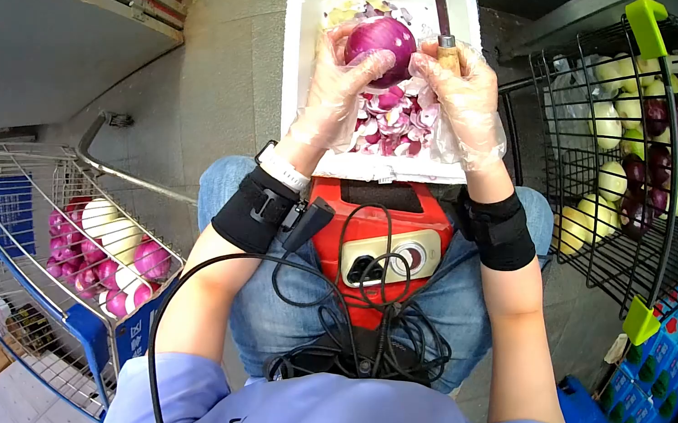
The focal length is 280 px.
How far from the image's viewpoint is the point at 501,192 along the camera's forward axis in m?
0.239

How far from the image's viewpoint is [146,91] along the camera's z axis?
858 millimetres

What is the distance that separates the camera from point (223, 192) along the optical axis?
33.1cm

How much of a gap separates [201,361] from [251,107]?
0.819 meters

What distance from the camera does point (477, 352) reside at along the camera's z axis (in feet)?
1.184

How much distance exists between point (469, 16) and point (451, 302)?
0.616 metres

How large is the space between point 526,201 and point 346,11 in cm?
78.2

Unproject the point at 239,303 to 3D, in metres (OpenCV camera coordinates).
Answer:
(-0.140, 0.134, 0.367)

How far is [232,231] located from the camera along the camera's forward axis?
0.290 metres

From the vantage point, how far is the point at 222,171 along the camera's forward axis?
33.7cm

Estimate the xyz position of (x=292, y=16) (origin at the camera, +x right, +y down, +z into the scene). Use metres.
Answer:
(-0.093, -0.431, 0.501)

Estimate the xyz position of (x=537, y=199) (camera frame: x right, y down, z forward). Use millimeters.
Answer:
(284, -12, 322)

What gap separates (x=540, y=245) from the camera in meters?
0.314

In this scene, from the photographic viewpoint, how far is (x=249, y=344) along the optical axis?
15.36 inches

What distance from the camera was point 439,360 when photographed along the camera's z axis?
30.7 centimetres
